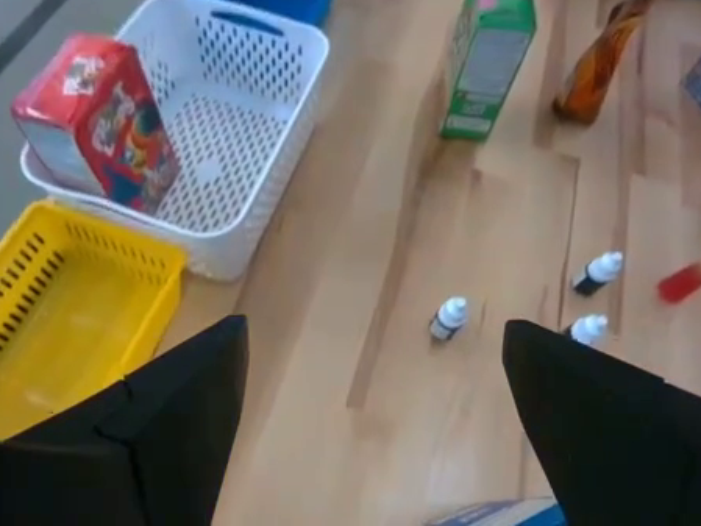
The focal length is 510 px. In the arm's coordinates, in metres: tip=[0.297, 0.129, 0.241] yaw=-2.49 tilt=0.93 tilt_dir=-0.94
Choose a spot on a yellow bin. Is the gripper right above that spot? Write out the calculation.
Yellow bin: pixel (52, 323)
Going straight down, the gripper lands at: (343, 492)
Error right in the picture ≈ -0.197 m
Error up in the picture ≈ 0.103 m
Picture right, in the arm's axes = (cos(yaw), sin(yaw)) = (cos(-2.49), sin(-2.49)) = (-0.795, -0.606)
Picture up, in the arm's axes = (-sin(yaw), cos(yaw)) = (0.606, -0.795)
Move = error right × picture right + error up × picture up = -0.197 × (-0.795, -0.606) + 0.103 × (0.606, -0.795) = (0.219, 0.037) m
Target = tip + move = (0.297, 0.129) + (0.219, 0.037) = (0.516, 0.166) m
Length of the move = √(0.219² + 0.037²) = 0.222 m
Lined up (within 0.02 m)? 0.222 ≥ 0.02, so no
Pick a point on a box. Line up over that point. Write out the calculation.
Box: pixel (86, 114)
Going straight down, the gripper lands at: (343, 492)
Error right in the picture ≈ -0.141 m
Error up in the picture ≈ 0.168 m
Picture right, in the arm's axes = (cos(yaw), sin(yaw)) = (cos(-2.49), sin(-2.49)) = (-0.795, -0.606)
Picture up, in the arm's axes = (-sin(yaw), cos(yaw)) = (0.606, -0.795)
Move = error right × picture right + error up × picture up = -0.141 × (-0.795, -0.606) + 0.168 × (0.606, -0.795) = (0.214, -0.048) m
Target = tip + move = (0.297, 0.129) + (0.214, -0.048) = (0.511, 0.081) m
Length of the move = √(0.214² + (-0.048)²) = 0.219 m
Lined up already (within 0.02 m)? 0.219 ≥ 0.02, so no
